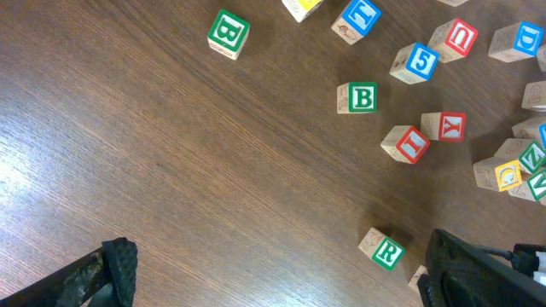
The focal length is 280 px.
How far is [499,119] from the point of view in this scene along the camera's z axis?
33.8 cm

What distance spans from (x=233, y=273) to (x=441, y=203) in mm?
263

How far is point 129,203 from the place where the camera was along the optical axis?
28.6cm

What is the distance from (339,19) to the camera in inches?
10.75

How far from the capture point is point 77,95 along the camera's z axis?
27.0 cm

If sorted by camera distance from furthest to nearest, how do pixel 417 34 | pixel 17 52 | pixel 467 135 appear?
pixel 467 135
pixel 417 34
pixel 17 52

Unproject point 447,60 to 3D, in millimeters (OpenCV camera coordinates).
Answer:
(197, -106, 310)

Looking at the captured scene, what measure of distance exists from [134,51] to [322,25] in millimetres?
196

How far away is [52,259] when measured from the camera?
0.281 m

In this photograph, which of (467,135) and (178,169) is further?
(467,135)

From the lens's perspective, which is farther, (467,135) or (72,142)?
(467,135)

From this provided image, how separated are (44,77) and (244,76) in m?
0.192

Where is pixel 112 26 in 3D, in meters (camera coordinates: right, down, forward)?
(-0.158, -0.125, 0.269)

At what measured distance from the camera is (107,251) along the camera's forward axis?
0.081m

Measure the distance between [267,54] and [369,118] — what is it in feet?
0.443

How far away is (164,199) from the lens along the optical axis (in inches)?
11.45

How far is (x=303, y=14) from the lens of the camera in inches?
10.76

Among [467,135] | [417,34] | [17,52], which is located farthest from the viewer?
[467,135]

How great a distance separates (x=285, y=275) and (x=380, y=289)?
0.400 feet

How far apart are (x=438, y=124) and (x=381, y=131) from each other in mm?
58

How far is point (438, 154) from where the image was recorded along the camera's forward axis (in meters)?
0.330

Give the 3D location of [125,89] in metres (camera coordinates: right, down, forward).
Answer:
(-0.148, -0.064, 0.276)

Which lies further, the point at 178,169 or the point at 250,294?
the point at 250,294
